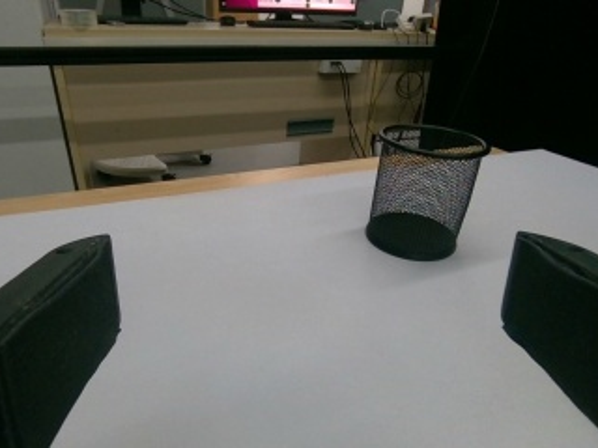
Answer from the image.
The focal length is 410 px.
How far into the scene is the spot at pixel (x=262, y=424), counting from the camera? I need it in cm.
20.8
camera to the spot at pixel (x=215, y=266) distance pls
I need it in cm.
33.1
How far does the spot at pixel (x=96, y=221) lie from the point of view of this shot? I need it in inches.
15.1
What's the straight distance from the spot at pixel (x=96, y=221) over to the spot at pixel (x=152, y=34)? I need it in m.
1.065
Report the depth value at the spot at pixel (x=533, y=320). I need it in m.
0.085
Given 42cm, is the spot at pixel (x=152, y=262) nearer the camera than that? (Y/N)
Y
